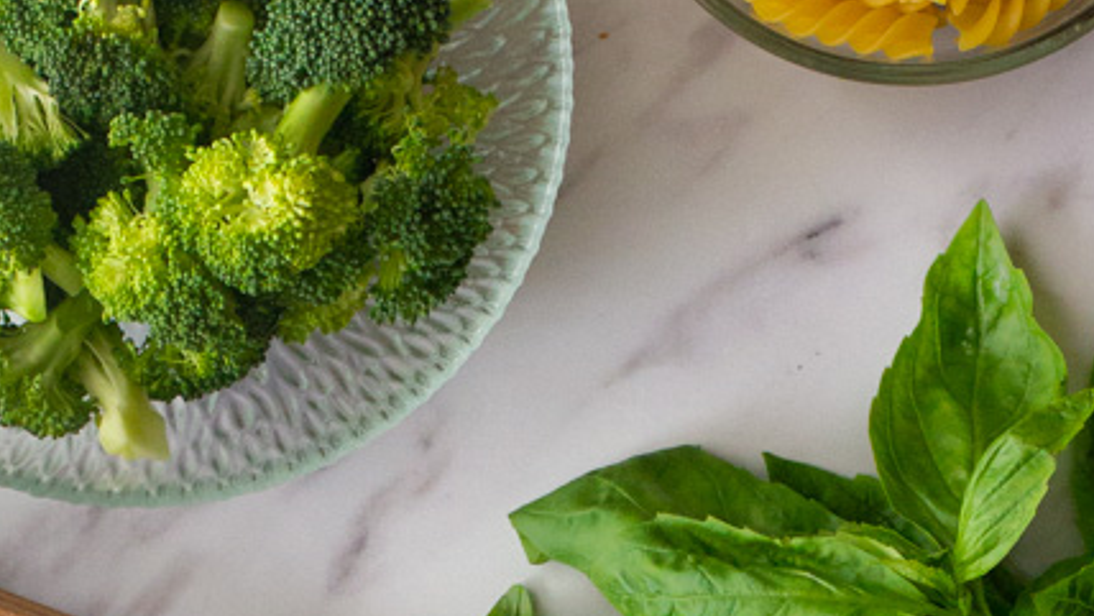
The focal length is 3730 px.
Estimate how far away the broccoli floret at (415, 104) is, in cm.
76.8
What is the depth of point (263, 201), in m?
0.748
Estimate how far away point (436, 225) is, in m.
0.771
